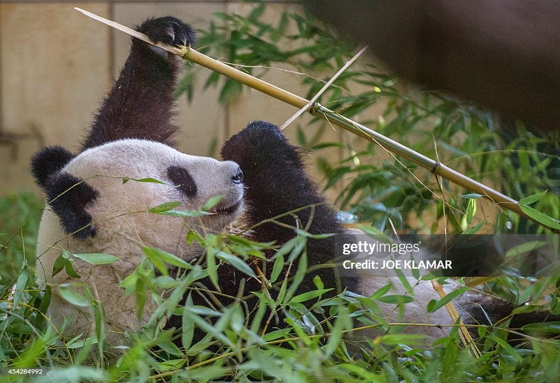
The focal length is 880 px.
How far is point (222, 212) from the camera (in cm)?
171.0
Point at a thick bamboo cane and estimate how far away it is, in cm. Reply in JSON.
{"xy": [330, 119], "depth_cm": 164.3}
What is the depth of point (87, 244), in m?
1.605
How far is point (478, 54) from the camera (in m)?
1.020
